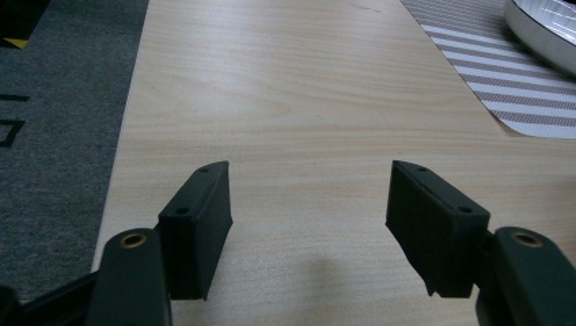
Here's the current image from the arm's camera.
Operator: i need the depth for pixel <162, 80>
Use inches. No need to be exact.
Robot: approx. 6 inches
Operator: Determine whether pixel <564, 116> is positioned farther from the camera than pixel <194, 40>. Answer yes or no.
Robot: yes
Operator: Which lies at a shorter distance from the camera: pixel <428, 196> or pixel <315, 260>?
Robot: pixel <428, 196>
